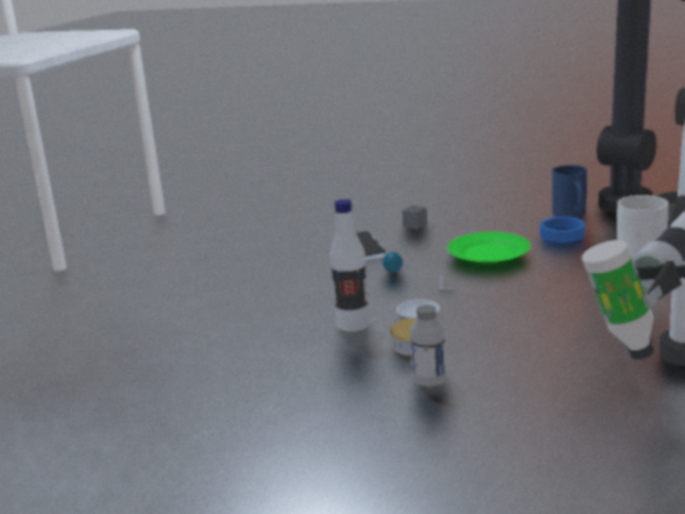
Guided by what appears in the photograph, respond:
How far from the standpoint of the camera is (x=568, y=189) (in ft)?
6.849

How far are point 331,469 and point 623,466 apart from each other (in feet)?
1.247

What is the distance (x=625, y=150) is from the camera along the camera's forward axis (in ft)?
6.767

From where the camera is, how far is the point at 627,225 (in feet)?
5.971

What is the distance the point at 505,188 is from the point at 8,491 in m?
1.461

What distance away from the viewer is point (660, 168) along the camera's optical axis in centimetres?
239.7

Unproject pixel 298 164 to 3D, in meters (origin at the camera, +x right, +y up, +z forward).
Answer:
(-0.128, 0.267, 2.717)

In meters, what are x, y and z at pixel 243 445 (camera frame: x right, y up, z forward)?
(-0.142, -0.269, 1.343)

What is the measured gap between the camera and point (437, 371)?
145.3 cm

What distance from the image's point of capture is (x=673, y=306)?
145.0 cm

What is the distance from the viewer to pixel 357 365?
60.67 inches

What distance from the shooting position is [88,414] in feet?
4.796

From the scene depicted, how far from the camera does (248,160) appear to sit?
2806 millimetres

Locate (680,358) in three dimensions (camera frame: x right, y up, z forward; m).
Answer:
(0.514, -0.155, 1.450)

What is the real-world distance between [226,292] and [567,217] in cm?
75.6
